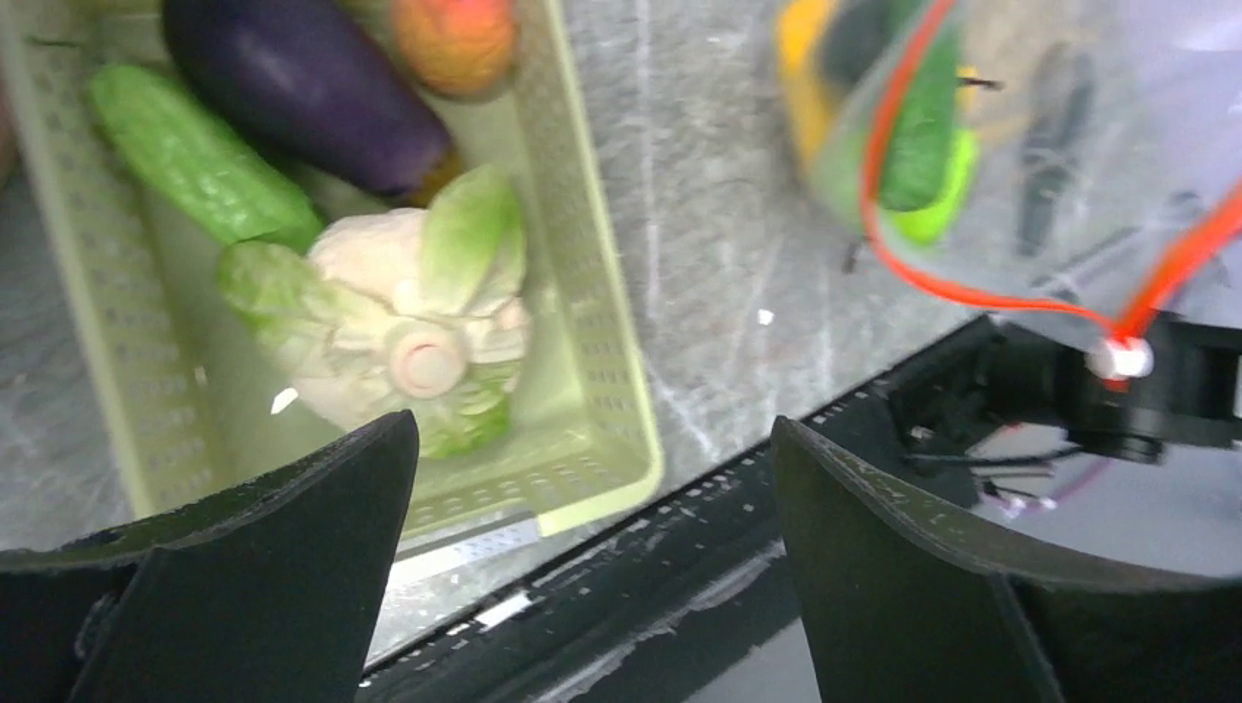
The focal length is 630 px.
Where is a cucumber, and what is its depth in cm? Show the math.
Pixel: (198, 154)
Edges: (168, 200), (230, 128)
Apparent size = √((230 − 168)² + (200 − 128)²) = 95 px
Actual size ≈ 4.1 cm
Distance from the camera = focal length × actual size ÷ apparent size = 630 × 4.1 ÷ 95 = 27.2 cm
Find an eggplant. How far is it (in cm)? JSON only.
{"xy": [308, 88], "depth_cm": 26.6}
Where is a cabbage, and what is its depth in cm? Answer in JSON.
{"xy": [396, 331], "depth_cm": 26.2}
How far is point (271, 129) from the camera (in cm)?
27.3
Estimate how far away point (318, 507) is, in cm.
10.0
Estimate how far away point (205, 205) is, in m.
0.271
